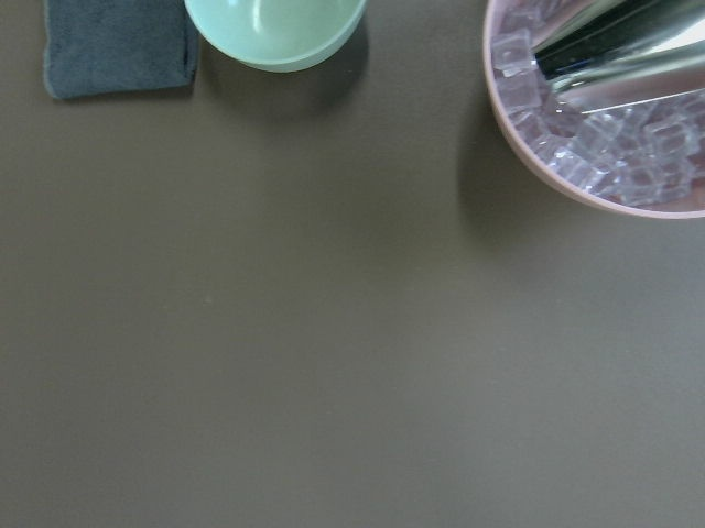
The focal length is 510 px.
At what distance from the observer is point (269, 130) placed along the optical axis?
40.2cm

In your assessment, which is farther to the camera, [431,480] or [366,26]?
[366,26]

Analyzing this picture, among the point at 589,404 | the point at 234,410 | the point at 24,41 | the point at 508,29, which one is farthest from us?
the point at 24,41

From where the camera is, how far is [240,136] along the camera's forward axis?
40.5 cm

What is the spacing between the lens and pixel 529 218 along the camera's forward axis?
0.38 m

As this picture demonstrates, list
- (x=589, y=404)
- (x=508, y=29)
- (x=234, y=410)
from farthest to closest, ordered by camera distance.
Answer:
(x=234, y=410), (x=589, y=404), (x=508, y=29)

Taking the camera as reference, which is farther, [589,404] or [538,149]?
[589,404]

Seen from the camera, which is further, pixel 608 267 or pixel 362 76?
pixel 362 76

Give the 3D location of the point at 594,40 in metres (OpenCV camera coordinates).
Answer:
(0.135, -0.125, 0.285)

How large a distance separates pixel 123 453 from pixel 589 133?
41.2 cm

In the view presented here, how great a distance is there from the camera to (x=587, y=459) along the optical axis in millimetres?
363

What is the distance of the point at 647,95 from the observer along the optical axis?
298 mm

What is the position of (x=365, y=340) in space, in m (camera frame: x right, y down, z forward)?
(0.008, 0.059, 0.384)

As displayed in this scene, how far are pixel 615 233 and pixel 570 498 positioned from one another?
0.19m

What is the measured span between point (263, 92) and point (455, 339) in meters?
0.24

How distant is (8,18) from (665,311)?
0.58 m

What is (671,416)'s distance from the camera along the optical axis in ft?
1.18

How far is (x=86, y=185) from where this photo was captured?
417mm

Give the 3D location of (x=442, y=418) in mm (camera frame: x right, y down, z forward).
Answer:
(65, 115, 375)

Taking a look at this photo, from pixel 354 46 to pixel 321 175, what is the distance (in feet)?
0.34

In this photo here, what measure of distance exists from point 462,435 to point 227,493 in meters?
0.18

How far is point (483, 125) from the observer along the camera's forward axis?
384mm

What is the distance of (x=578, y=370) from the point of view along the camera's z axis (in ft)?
1.21
